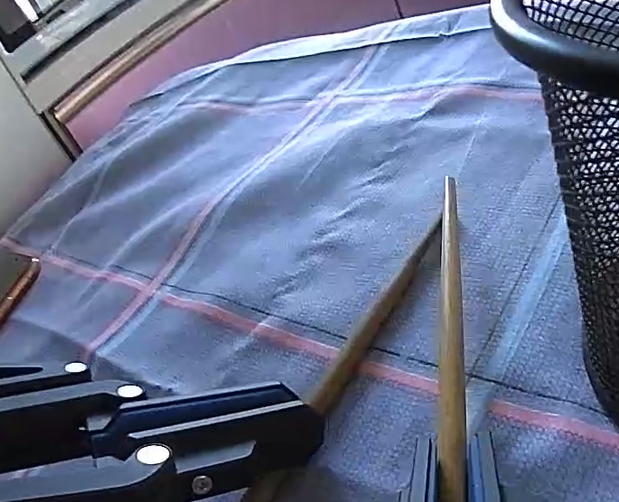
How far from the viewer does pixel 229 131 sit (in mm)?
349

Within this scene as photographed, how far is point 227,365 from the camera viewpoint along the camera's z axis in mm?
190

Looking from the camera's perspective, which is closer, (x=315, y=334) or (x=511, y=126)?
(x=315, y=334)

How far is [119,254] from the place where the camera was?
29.5 cm

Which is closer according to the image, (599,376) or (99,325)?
(599,376)

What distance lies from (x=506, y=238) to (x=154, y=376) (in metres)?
0.137

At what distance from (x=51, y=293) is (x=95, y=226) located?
0.055 m

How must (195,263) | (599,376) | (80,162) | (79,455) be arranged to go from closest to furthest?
(599,376) → (79,455) → (195,263) → (80,162)

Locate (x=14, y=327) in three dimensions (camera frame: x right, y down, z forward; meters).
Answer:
(-0.188, 0.040, 0.310)

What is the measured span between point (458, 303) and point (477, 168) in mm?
81

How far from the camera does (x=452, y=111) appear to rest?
24.1 centimetres

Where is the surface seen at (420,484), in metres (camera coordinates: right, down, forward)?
(0.019, 0.042, 0.093)

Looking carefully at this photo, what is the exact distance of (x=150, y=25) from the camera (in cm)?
70.1

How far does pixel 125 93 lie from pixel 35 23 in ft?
0.869

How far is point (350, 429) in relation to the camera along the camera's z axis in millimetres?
147

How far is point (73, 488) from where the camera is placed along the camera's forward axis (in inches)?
3.91

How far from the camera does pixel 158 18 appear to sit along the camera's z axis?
2.326ft

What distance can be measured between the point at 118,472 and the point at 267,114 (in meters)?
0.267

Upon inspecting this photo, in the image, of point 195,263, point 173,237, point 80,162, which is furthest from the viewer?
point 80,162

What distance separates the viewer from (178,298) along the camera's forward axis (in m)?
0.235

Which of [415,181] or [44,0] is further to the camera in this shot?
[44,0]

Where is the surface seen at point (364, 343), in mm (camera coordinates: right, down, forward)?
(17, 28, 167)

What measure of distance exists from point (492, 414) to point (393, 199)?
10.5cm
